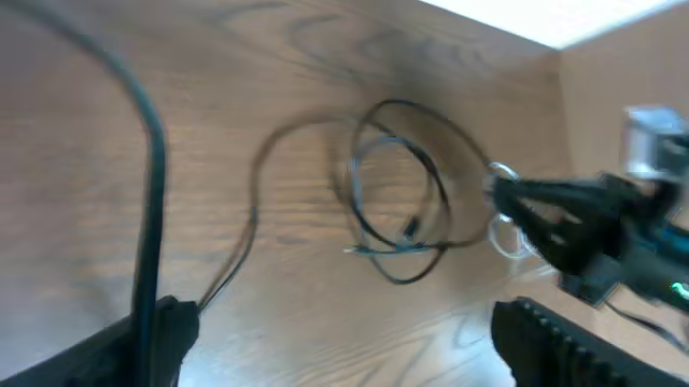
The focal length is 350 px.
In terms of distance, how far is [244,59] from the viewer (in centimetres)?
38.2

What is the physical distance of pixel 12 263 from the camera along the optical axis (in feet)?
0.841

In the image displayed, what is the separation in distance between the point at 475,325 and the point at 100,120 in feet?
1.949

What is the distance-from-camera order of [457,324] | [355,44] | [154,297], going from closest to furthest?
1. [154,297]
2. [355,44]
3. [457,324]

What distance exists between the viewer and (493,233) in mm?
651

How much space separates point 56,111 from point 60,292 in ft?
0.476

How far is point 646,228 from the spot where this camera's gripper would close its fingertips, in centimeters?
25.7

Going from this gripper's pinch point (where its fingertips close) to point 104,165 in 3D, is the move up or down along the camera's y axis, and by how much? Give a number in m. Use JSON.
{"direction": "up", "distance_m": 0.058}

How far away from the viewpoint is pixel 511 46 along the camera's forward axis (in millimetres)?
761

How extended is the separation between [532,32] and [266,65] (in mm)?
682

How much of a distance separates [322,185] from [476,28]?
0.492 m

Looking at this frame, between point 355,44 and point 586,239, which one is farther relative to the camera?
point 355,44

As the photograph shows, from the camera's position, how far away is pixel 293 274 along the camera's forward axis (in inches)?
15.52

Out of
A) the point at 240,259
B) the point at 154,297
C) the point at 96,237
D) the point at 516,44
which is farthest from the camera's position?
the point at 516,44

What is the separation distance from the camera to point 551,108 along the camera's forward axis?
85.9 cm

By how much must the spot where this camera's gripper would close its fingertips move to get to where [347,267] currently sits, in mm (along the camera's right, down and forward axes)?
(1, 58, 345)

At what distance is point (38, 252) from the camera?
265mm

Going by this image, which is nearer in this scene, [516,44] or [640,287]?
[640,287]

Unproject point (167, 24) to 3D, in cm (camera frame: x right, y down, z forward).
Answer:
(-17.4, -16.5, 33.6)

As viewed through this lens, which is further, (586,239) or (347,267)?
(347,267)

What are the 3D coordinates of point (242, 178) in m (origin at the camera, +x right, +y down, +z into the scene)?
(-0.110, -0.016, 0.369)

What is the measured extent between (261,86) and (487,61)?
0.502 meters

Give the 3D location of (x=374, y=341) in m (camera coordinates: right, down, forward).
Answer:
(0.035, 0.193, 0.457)

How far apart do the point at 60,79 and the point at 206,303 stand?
0.751ft

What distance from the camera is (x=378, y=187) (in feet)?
1.589

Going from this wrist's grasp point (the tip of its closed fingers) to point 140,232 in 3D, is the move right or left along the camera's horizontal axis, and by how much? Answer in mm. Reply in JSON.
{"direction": "left", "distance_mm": 182}

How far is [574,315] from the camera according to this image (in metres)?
0.836
